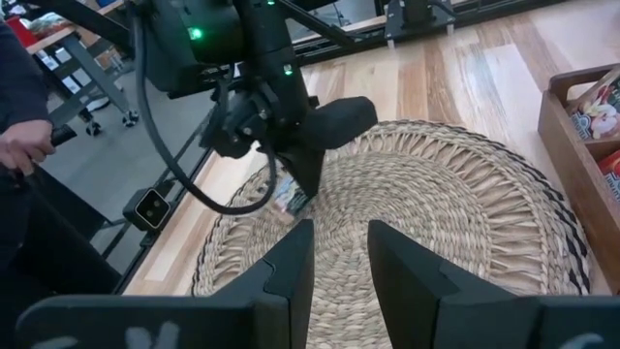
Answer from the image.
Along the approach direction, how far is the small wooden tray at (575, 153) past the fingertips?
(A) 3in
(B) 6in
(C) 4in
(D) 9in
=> (B)
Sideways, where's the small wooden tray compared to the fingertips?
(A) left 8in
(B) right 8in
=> (B)
